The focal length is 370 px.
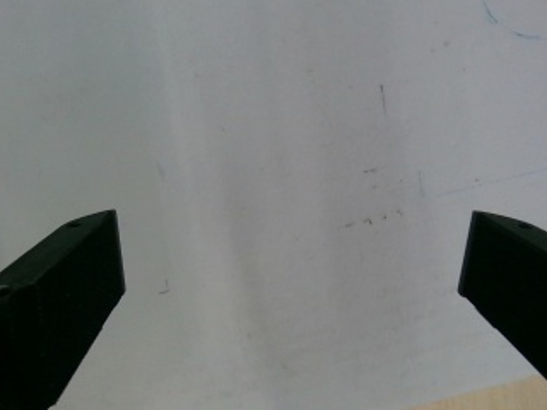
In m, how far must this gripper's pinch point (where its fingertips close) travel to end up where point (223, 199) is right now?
0.091

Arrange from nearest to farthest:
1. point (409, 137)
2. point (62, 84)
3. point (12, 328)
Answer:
point (12, 328) → point (62, 84) → point (409, 137)

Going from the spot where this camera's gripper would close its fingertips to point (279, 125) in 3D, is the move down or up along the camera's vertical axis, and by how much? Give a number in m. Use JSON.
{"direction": "up", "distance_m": 0.049}

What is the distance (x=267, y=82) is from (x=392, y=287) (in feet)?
0.437

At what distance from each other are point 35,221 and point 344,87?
0.178m

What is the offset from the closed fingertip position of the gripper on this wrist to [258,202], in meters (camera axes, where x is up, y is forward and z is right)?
(0.008, 0.088, -0.011)

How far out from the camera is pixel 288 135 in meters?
0.199

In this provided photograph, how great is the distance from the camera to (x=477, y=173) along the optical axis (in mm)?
213

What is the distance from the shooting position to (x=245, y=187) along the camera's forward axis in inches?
7.83

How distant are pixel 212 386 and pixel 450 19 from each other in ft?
0.788

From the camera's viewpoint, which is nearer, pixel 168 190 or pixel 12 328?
pixel 12 328

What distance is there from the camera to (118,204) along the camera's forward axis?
0.192 metres

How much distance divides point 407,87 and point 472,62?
0.039 metres

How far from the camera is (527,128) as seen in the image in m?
0.213

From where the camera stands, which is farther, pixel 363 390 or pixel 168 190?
pixel 363 390

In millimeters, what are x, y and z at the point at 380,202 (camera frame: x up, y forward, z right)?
(1, 208, 59)

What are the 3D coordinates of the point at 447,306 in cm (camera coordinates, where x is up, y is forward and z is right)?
(-5.9, 21.9, 10.0)

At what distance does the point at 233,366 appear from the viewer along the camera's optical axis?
0.684 ft

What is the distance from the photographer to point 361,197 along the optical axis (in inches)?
8.14

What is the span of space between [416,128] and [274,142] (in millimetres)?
78

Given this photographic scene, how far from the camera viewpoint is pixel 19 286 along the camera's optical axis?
0.059 m

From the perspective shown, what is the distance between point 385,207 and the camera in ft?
0.685

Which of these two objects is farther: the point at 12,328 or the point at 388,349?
the point at 388,349

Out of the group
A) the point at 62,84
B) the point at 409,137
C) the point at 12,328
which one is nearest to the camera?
the point at 12,328

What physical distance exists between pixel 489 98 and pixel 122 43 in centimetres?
19.8

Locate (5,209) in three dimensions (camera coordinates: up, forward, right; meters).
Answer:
(-0.002, 0.186, -0.139)

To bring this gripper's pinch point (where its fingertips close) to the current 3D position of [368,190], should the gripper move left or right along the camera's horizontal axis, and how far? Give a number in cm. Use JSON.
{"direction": "right", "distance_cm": 4.8}
